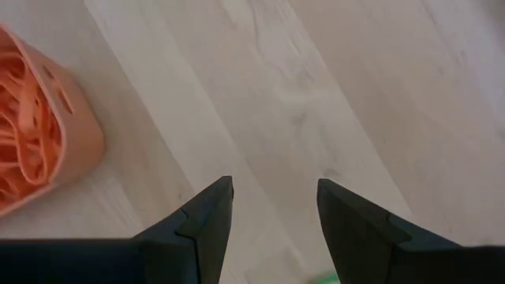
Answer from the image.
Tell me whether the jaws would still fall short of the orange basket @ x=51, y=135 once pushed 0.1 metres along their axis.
No.
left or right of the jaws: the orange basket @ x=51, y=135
Left.
